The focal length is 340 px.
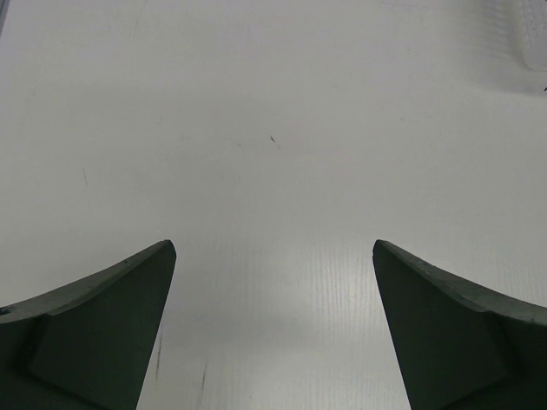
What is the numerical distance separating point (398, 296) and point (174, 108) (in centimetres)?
29.7

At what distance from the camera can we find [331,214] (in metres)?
0.326

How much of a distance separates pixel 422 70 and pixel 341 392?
33.1 cm

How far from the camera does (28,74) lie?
1.147 feet

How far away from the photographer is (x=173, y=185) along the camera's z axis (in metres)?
0.328

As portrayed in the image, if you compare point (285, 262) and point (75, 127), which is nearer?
point (285, 262)

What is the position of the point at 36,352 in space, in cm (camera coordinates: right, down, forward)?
(-4.6, 2.9, 6.5)

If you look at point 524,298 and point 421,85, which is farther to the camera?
point 421,85

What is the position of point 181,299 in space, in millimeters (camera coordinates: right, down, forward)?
(-82, 85, 305)

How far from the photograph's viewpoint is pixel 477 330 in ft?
0.237

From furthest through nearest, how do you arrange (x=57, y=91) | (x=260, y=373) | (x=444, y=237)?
(x=57, y=91) → (x=444, y=237) → (x=260, y=373)

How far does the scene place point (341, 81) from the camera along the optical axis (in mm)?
357

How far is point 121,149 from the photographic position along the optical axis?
0.334 meters

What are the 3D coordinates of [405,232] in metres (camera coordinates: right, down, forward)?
(0.127, 0.027, 0.324)

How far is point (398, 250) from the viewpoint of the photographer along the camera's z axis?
4.94 inches

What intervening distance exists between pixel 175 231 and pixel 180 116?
0.117 metres

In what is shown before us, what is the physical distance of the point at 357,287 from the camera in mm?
312

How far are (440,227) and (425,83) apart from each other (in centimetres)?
15.5

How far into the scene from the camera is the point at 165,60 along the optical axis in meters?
0.357

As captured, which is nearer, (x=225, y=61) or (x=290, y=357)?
(x=290, y=357)

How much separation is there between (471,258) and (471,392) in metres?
0.285

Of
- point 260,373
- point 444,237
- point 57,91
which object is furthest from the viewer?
point 57,91

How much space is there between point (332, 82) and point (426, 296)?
30.3cm
